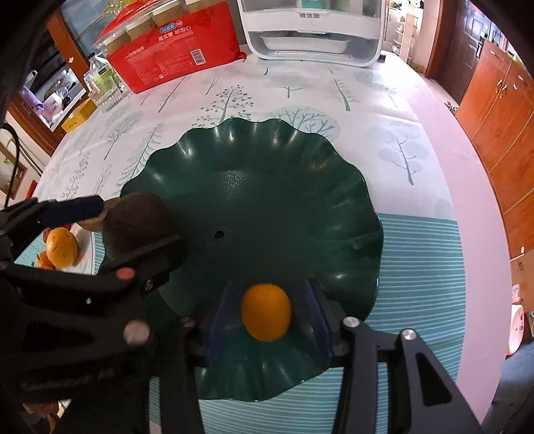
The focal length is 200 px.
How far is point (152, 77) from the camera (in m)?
0.31
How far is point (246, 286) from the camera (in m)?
0.14
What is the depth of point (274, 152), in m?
0.17
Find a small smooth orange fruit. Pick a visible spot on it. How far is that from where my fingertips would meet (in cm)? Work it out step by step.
Where the fingertips would meet: pixel (269, 285), depth ≈ 12.9 cm
Small smooth orange fruit: pixel (266, 312), depth ≈ 11.2 cm
Forward = object depth − fingertip depth = 11.2 − 12.9 = -1.7 cm
Right of the fingertips ≈ -0.2 cm
Down from the fingertips ≈ 1.2 cm
Total distance = √(forward² + right² + down²) = √((-1.7)² + (-0.2)² + 1.2²) = 2.1 cm
